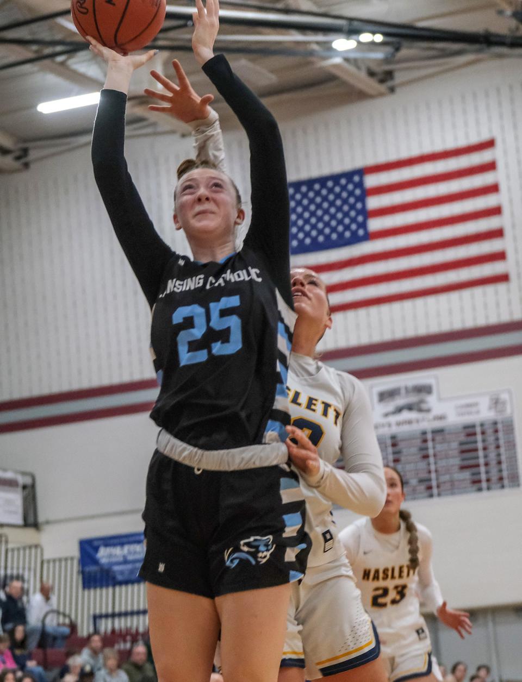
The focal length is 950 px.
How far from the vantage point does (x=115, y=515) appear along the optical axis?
687 inches

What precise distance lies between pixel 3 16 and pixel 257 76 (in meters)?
4.40

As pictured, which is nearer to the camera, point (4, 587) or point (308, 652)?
point (308, 652)

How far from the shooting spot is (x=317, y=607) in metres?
4.16

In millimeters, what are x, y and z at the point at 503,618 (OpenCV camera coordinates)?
(3889, 4461, 15266)

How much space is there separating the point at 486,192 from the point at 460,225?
693 millimetres

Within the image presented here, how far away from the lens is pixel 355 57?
15.7 metres

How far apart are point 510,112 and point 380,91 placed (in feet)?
7.57

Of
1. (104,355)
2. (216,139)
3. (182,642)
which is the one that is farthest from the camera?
(104,355)

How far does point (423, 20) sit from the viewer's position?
15750 millimetres

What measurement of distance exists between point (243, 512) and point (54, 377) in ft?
53.5

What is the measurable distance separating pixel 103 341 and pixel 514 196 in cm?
796

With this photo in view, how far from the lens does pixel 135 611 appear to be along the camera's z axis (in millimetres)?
16719

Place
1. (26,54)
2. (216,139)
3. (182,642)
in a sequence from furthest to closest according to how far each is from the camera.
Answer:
(26,54) → (216,139) → (182,642)

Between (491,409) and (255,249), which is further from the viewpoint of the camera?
(491,409)

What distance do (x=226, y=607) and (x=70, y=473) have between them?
51.8ft

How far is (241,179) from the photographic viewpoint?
57.5 ft

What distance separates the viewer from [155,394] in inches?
688

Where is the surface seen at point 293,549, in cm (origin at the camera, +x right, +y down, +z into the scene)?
(10, 62, 282)

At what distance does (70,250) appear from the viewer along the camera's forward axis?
18688 millimetres

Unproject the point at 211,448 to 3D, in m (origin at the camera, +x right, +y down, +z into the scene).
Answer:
(-0.14, 0.31, 2.76)

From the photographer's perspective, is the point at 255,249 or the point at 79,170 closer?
the point at 255,249

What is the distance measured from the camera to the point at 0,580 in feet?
55.3
